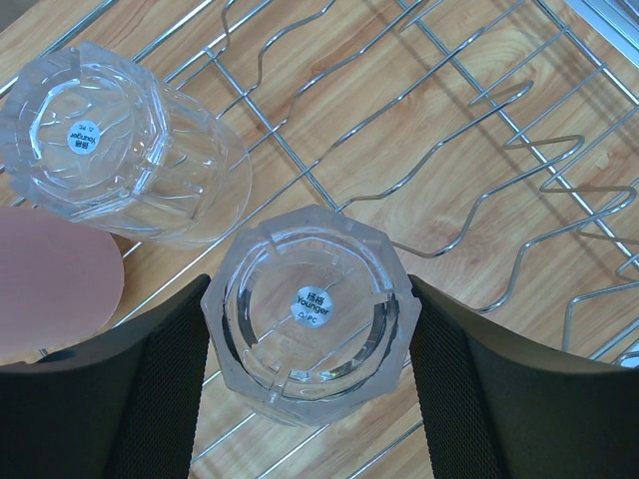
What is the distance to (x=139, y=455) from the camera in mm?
83

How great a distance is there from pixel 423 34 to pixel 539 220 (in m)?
0.141

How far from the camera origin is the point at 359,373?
0.364ft

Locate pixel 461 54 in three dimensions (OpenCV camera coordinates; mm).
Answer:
(96, -120, 250)

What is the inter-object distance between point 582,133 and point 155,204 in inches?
9.94

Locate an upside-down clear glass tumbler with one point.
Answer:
(313, 304)

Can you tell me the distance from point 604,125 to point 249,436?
0.296 m

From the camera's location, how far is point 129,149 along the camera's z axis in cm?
14.0

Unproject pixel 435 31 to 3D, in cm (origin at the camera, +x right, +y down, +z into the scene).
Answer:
(8.0, -13.6, 25.3)

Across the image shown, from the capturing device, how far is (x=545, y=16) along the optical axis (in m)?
0.247

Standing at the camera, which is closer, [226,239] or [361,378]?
[361,378]

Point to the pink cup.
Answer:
[49,288]

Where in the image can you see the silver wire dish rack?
(467,75)

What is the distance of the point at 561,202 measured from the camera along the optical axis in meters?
0.237

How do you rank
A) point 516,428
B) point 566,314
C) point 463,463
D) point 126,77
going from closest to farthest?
point 516,428, point 463,463, point 126,77, point 566,314

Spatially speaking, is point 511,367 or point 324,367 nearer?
point 511,367

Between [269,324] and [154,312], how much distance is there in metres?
0.033

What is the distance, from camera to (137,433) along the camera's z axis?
82mm

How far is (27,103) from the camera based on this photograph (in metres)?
0.144

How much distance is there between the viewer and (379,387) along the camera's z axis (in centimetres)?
11.0
